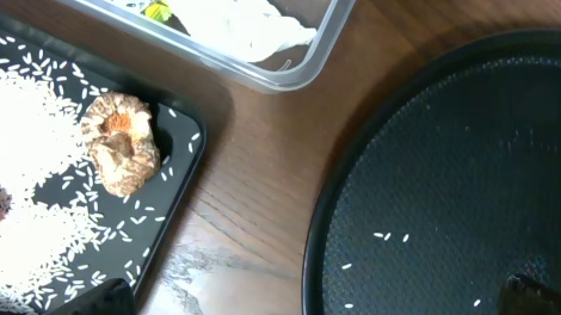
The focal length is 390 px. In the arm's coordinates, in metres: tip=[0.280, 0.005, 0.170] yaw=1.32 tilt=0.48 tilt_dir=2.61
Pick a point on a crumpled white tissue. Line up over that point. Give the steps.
Crumpled white tissue: at (226, 5)
Spot straight below the gripper: (279, 209)
Offset right in the image ≈ -0.037 m
Offset up in the image ≈ 0.131 m
Image right, in the arm's axes = (cos(yaw), sin(yaw)) = (cos(1.32), sin(1.32)) = (0.248, 0.969)
Image up, in the arm's axes = (-sin(yaw), cos(yaw)) = (-0.969, 0.248)
Move = offset right × image right + offset up × image up = -0.037 × (0.248, 0.969) + 0.131 × (-0.969, 0.248) = (-0.136, -0.003) m
Goal = tip + move = (0.280, 0.005) + (-0.136, -0.003) = (0.144, 0.002) m
Distance to move = √((-0.136)² + (-0.003)²) = 0.136 m
Lined up before moving (within 0.02 m)? 0.136 ≥ 0.02, so no
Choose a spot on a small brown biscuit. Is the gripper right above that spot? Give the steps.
Small brown biscuit: at (122, 142)
Spot straight below the gripper: (279, 209)
Offset right in the image ≈ -0.100 m
Offset up in the image ≈ 0.045 m
Image right, in the arm's axes = (cos(yaw), sin(yaw)) = (cos(1.32), sin(1.32)) = (0.248, 0.969)
Image up, in the arm's axes = (-sin(yaw), cos(yaw)) = (-0.969, 0.248)
Move = offset right × image right + offset up × image up = -0.100 × (0.248, 0.969) + 0.045 × (-0.969, 0.248) = (-0.068, -0.086) m
Goal = tip + move = (0.280, 0.005) + (-0.068, -0.086) = (0.212, -0.081) m
Distance to move = √((-0.068)² + (-0.086)²) = 0.110 m
Lined up (within 0.02 m)? 0.110 ≥ 0.02, so no
